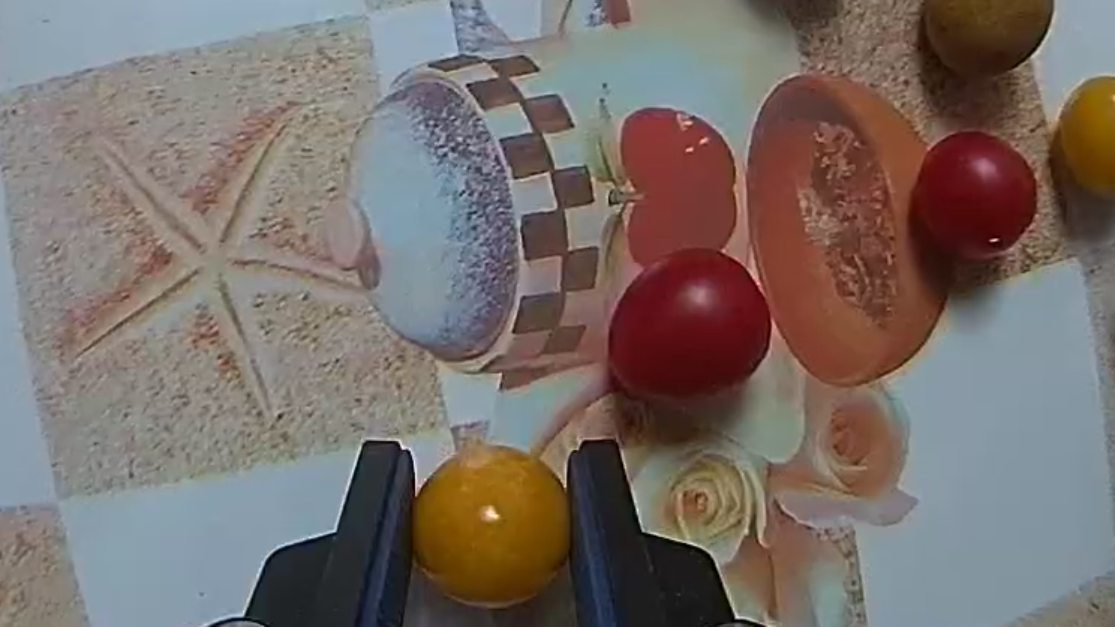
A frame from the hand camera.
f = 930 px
Prompt: Quick check: width of the red cherry tomato at (694, 327) (meters)?
Response: It measures about 0.023 meters.

Prompt: What is the depth value of the red cherry tomato at (694, 327) (meters)?
Response: About 0.128 meters from the camera.

Prompt: Need depth of the small yellow tomato at (495, 530) from the camera. [meters]
Response: About 0.112 meters from the camera.

